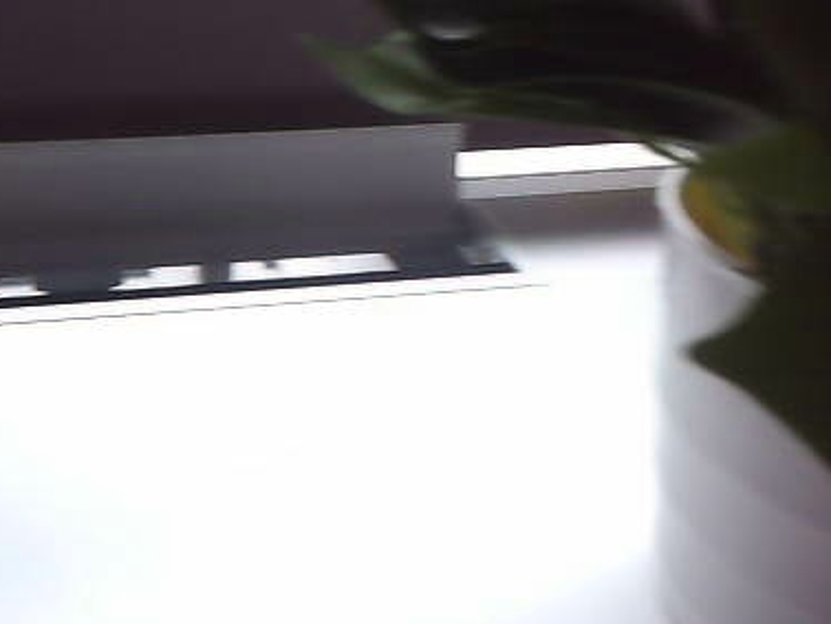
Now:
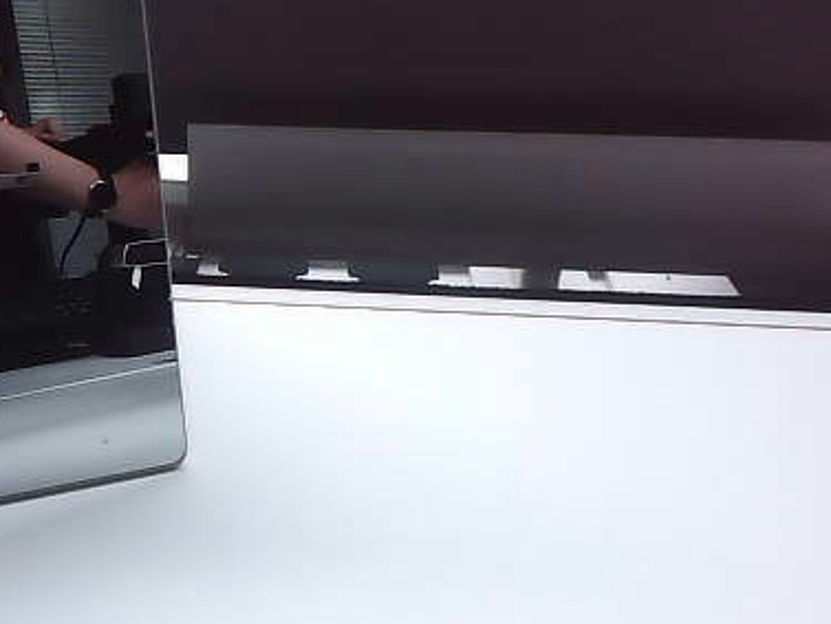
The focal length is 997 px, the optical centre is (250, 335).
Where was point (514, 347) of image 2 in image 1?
[165, 343]
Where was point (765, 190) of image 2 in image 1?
[382, 172]
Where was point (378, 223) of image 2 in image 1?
[33, 236]
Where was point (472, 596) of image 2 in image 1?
[109, 592]
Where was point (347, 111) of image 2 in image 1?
out of view
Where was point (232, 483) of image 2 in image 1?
out of view
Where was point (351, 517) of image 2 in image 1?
out of view
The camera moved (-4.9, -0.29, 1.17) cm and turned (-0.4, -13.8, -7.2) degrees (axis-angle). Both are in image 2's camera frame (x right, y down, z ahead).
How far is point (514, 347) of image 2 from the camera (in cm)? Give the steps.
Same point in image 1: (165, 343)
Lens distortion: small
Without the rotation = (165, 343) rotated by (0.4, 13.8, 7.2) degrees = (406, 340)
Disparity in x = 406 − 514 = -108 px
Pixels from centre = 406 − 250 = 156 px
Depth = (focal length × move right − pixels from centre × move ahead) ÷ disparity = (997 × (-4.9) − 156 × 1.17) ÷ (-108) = (-4885.3 − 182.52) ÷ (-108) = -5067.82 ÷ (-108) = 46.9 cm
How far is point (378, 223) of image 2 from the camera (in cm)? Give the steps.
Same point in image 1: (33, 236)
Lens distortion: small
Without the rotation = (33, 236) rotated by (0.4, 13.8, 7.2) degrees = (290, 220)
Disparity in x = 290 − 378 = -88 px
Pixels from centre = 290 − 250 = 40 px
Depth = (focal length × move right − pixels from centre × move ahead) ÷ disparity = (997 × (-4.9) − 40 × 1.17) ÷ (-88) = (-4885.3 − 46.8) ÷ (-88) = -4932.1 ÷ (-88) = 56.0 cm
